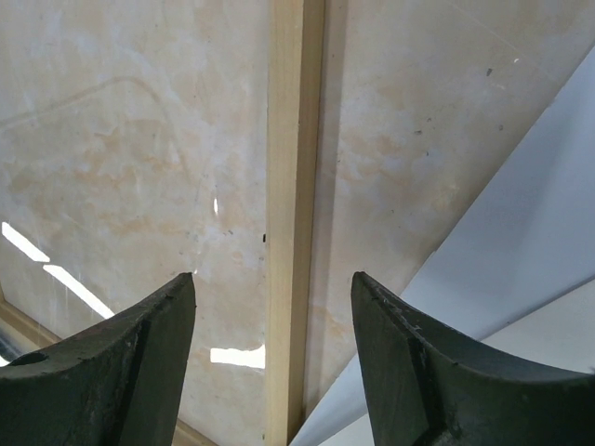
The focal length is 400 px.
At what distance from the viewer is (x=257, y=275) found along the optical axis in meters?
0.211

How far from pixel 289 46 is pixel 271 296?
0.110 m

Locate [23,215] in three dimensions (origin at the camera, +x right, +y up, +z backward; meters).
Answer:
(-0.242, 0.007, -0.344)

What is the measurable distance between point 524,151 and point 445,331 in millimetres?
71

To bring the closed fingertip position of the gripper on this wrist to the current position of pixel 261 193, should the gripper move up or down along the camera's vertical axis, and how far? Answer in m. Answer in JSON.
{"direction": "up", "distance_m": 0.036}

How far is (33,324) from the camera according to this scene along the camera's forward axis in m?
0.406

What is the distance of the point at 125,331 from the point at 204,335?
173mm

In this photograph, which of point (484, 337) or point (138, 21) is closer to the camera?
point (484, 337)

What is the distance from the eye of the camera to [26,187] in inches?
12.80

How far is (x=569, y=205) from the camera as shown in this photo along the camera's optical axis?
0.418 ft

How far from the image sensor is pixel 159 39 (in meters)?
0.198

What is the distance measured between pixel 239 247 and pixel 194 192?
0.039m

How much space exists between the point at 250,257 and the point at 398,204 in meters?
0.086

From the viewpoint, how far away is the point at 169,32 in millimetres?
194

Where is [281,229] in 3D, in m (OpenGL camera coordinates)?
(-0.007, -0.003, -0.175)

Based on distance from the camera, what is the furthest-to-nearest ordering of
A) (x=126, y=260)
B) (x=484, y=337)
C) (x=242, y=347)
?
1. (x=126, y=260)
2. (x=242, y=347)
3. (x=484, y=337)

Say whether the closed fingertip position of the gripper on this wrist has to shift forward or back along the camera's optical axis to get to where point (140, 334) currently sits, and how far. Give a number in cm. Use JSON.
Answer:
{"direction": "back", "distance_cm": 5.9}

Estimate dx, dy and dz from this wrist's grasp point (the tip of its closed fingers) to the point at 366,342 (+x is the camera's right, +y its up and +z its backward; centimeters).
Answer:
(3.0, -1.5, 2.5)

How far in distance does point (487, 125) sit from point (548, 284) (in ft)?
0.188

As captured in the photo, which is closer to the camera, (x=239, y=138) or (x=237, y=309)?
(x=239, y=138)

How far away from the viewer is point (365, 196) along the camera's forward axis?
165 millimetres

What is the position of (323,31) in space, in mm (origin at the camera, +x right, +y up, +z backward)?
(10, 73, -153)

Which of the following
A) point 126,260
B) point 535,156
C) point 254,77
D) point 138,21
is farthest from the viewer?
point 126,260

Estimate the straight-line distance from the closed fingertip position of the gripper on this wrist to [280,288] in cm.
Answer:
3.9

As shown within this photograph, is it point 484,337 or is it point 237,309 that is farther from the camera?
point 237,309

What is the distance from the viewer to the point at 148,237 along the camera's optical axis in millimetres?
254

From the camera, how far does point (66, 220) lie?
305mm
